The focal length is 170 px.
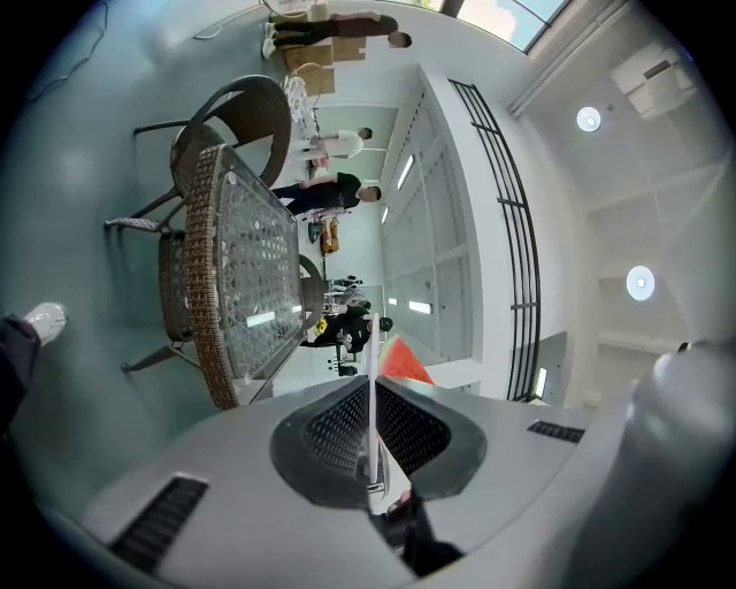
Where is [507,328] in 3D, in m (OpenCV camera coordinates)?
(1.634, 0.425, 1.720)

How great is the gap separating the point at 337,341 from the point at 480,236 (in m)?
2.049

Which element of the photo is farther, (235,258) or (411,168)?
(411,168)

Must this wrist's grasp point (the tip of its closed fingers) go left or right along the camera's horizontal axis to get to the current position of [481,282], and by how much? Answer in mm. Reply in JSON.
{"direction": "right", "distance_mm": 1200}

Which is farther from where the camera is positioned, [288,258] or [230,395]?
[288,258]

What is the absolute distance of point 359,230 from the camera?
18.386 feet

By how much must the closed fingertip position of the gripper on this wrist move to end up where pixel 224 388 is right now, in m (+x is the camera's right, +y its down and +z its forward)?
(-0.292, 0.135, 0.148)

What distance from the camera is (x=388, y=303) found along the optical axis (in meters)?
5.737

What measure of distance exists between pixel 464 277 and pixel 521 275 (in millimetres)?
811

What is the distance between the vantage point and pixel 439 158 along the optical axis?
241.9 centimetres

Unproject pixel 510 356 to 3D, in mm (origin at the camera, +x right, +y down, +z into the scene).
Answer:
(1946, 881, 1946)

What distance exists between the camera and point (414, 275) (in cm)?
428.6

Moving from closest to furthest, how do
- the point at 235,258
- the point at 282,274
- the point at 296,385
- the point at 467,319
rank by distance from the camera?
the point at 235,258 → the point at 282,274 → the point at 296,385 → the point at 467,319

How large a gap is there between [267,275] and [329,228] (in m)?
5.446

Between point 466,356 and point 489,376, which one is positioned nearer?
point 489,376

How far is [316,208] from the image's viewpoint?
6.411ft

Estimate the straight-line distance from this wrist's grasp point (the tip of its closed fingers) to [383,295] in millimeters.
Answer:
5608

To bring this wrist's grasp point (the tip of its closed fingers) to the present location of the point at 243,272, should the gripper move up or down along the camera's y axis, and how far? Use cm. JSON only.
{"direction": "up", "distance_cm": 10.5}

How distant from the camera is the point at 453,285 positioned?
8.630 feet

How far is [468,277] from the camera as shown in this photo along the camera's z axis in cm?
223.7

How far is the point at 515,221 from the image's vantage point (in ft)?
6.219

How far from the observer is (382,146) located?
13.103 ft

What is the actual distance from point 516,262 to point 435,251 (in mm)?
1418

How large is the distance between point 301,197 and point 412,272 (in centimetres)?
316.6

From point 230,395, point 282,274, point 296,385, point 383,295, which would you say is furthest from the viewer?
point 383,295

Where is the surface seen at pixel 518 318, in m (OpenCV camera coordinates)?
(2.019, 0.348, 1.931)

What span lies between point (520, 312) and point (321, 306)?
2514mm
